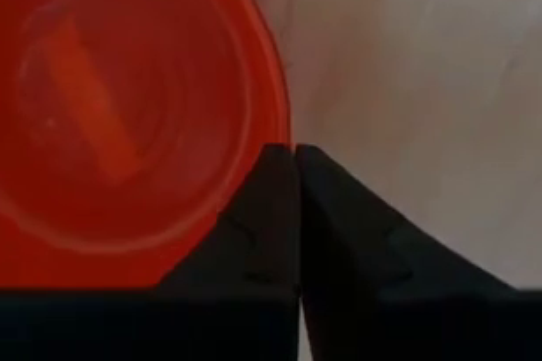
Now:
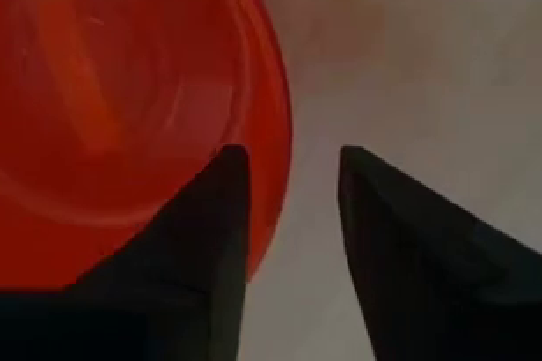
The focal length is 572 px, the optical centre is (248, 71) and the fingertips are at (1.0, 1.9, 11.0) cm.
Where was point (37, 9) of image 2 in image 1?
[57, 45]
